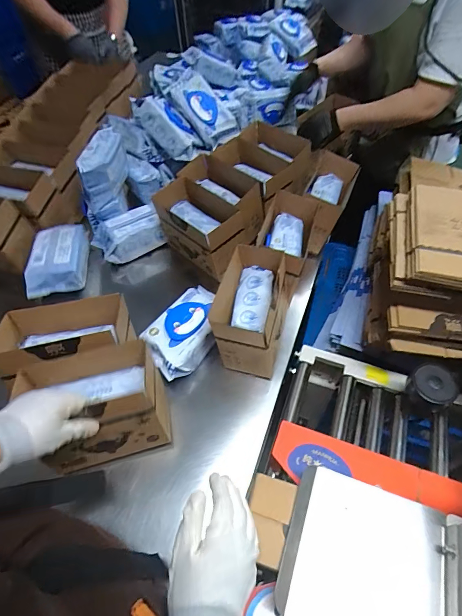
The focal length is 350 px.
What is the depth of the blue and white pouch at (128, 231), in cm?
87.2
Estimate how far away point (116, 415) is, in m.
0.491
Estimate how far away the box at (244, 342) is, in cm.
67.8
